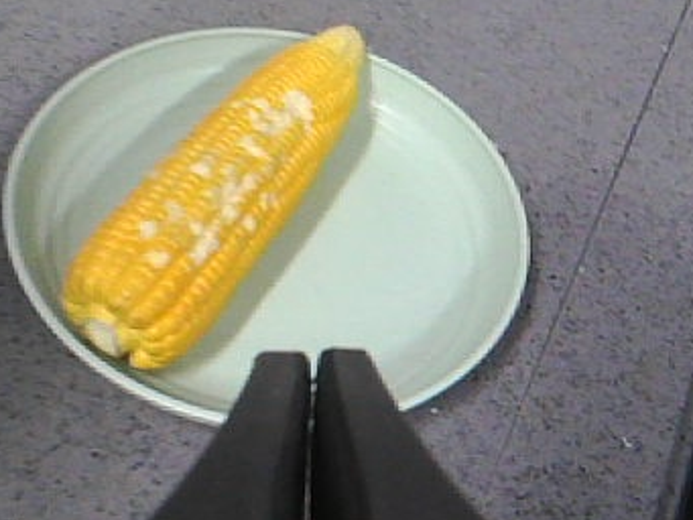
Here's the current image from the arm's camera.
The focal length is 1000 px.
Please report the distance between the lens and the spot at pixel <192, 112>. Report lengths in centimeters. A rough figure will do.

43 cm.

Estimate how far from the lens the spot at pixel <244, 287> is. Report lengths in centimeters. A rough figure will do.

38 cm.

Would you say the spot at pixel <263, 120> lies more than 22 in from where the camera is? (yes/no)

No.

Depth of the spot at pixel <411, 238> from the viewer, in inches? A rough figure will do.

16 in.

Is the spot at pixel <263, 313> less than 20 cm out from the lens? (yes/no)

No.

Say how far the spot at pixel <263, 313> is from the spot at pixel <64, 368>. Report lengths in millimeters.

73 mm.

